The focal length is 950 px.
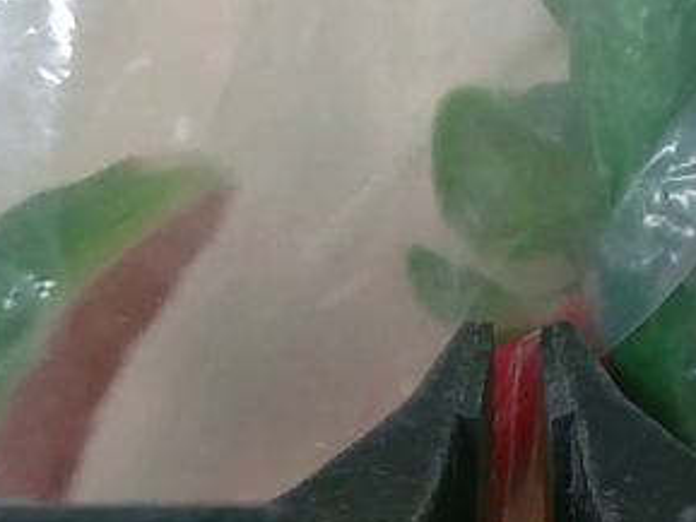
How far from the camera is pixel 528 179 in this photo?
160 mm

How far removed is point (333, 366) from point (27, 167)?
113mm

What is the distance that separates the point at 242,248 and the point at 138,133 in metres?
0.044

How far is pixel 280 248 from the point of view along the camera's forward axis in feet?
0.725

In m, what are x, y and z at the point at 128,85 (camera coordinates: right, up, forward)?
(-0.053, 0.044, 0.248)

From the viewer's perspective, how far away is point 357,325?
20.9 centimetres

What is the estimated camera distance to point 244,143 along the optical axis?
8.90 inches

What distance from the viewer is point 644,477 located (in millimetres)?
82

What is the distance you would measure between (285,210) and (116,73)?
64 millimetres

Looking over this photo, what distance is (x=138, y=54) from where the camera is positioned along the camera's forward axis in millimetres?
245

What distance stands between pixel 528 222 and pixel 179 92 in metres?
0.110

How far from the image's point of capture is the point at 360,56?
0.204 meters

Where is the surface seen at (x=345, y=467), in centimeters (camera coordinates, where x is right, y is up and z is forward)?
(0.0, -1.9, 9.1)

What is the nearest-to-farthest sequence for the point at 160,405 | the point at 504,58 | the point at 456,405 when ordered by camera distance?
the point at 456,405 < the point at 504,58 < the point at 160,405

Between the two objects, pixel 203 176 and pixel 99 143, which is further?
pixel 99 143

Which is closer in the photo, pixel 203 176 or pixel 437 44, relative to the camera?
pixel 437 44

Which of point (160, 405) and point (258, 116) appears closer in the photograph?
point (258, 116)

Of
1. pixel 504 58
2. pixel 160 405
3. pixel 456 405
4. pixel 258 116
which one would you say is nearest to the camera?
pixel 456 405

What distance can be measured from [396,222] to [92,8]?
10.6 cm

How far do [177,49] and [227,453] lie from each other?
9.8cm

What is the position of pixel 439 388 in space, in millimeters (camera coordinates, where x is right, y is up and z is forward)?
(11, -15, 112)

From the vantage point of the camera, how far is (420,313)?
0.651 feet

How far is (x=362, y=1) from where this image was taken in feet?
0.666
